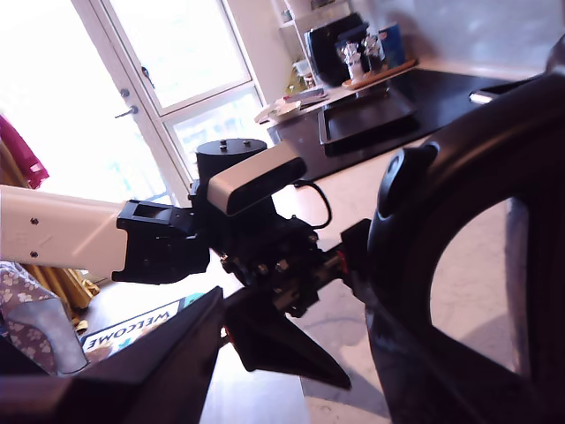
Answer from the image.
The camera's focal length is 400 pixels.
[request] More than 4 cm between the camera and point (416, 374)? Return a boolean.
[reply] True
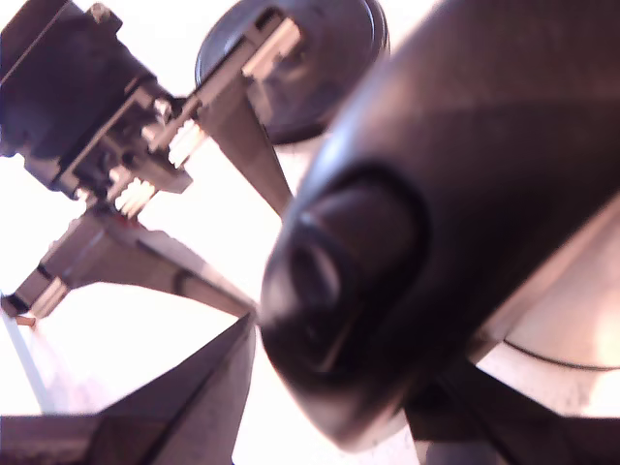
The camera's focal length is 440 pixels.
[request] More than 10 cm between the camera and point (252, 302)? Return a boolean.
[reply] True
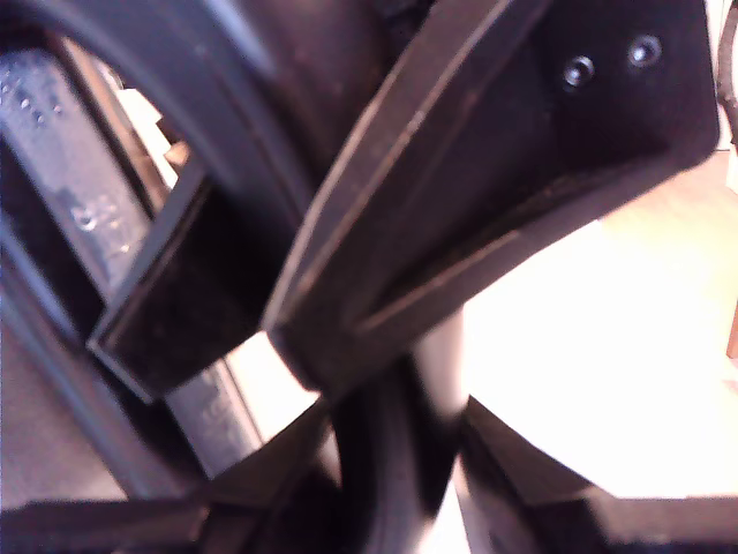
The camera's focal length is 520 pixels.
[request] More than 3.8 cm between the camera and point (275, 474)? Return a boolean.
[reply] True
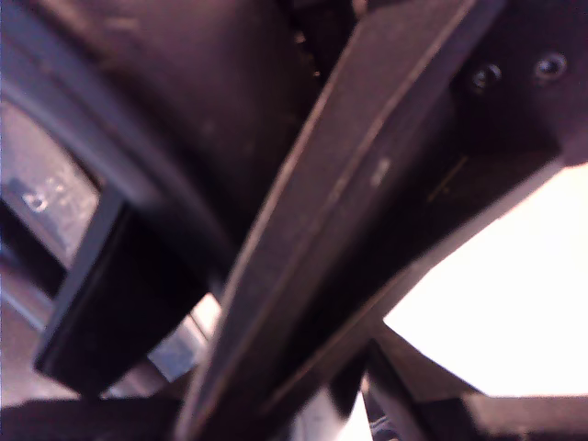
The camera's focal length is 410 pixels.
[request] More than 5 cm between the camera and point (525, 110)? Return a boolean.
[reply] True
